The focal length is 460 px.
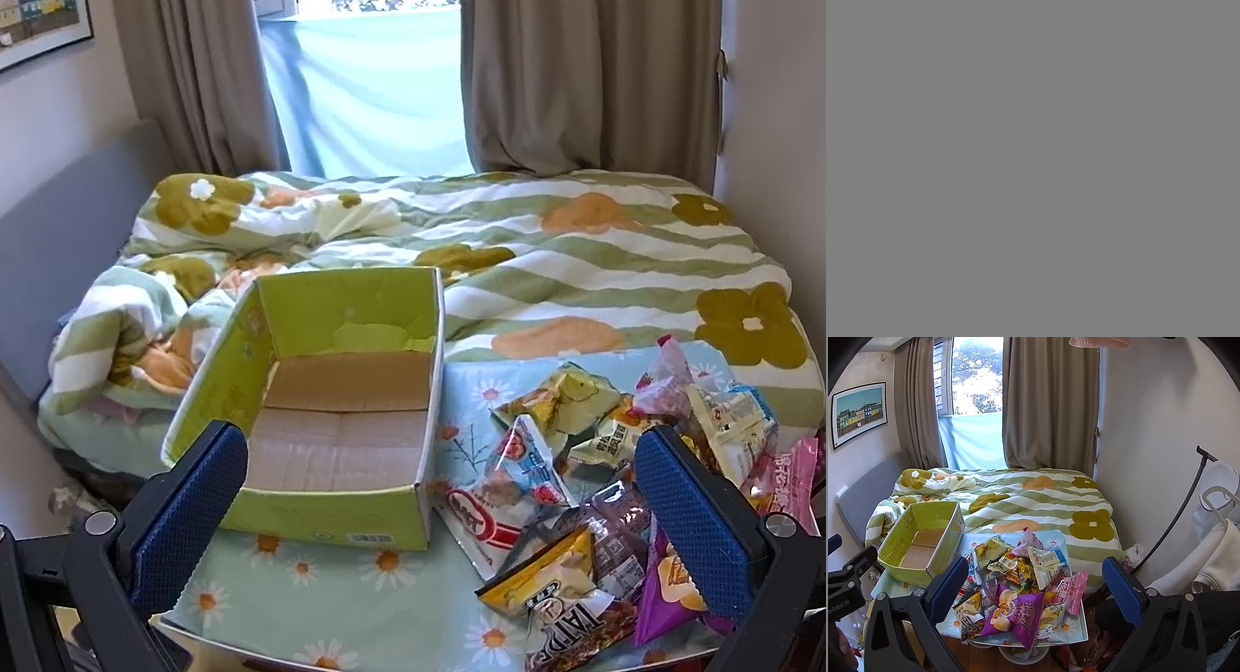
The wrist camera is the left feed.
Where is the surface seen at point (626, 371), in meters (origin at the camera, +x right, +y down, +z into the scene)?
(0.279, 0.051, 0.559)

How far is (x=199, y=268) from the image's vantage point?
1.143m

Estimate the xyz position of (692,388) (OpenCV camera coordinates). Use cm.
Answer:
(27.6, 5.9, 39.7)

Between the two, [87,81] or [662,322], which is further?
[87,81]

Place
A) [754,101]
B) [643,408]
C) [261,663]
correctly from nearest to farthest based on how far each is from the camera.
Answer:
[261,663], [643,408], [754,101]

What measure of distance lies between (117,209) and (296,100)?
81.4cm

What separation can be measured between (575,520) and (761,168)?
1.352m

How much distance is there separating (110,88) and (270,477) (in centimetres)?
164.7

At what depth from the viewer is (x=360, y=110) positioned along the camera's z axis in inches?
63.76

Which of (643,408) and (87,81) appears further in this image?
(87,81)

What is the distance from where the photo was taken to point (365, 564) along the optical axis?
1.389ft

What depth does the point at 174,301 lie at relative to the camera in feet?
3.160

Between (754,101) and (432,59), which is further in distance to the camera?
(432,59)

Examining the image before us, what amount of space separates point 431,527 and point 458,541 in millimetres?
33

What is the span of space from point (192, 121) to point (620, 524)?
5.777 feet

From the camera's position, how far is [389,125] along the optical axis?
5.390 ft

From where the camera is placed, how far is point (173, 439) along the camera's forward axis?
406 millimetres

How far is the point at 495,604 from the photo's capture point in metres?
0.354

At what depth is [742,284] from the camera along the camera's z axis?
0.873m

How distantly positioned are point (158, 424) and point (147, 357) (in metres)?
0.146

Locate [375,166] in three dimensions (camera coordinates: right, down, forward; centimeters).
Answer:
(-15.9, -67.5, 175.7)

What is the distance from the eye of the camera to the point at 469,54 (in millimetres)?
1257

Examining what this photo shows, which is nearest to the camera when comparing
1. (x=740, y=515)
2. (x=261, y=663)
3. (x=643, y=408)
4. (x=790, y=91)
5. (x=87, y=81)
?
(x=740, y=515)
